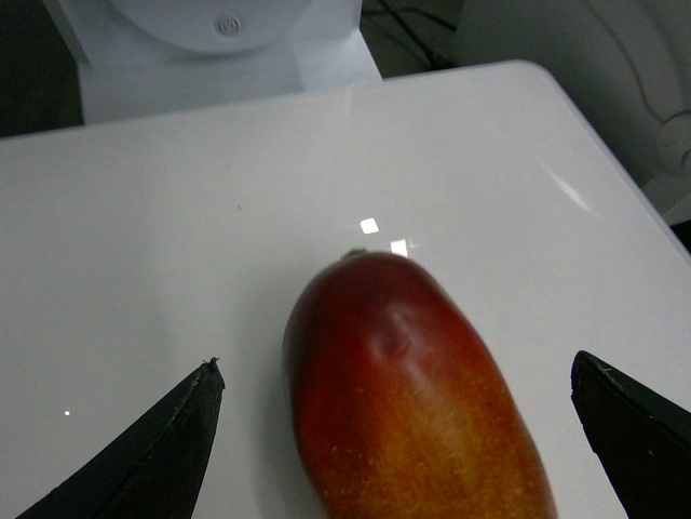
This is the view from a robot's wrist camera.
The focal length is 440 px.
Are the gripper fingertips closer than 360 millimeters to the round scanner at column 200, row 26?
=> Yes
